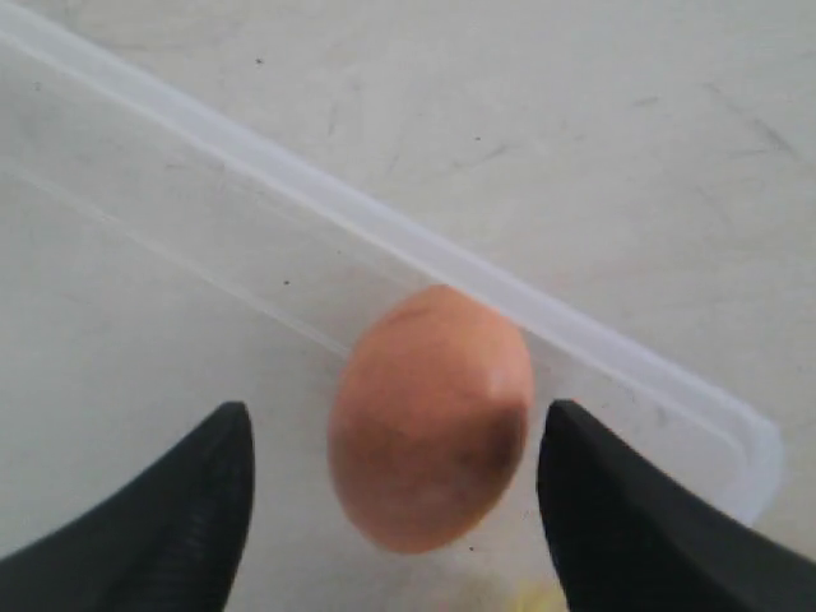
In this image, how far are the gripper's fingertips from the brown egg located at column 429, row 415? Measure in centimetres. approx 1.0cm
